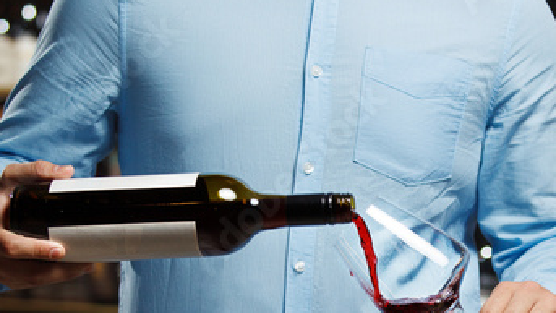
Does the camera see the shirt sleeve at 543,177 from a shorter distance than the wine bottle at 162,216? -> No.
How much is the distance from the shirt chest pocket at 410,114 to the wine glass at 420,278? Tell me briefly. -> 0.7 feet
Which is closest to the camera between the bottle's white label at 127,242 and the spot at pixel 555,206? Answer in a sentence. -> Pretty sure it's the bottle's white label at 127,242.
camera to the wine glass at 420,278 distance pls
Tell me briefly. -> Roughly 4.0 feet from the viewpoint.
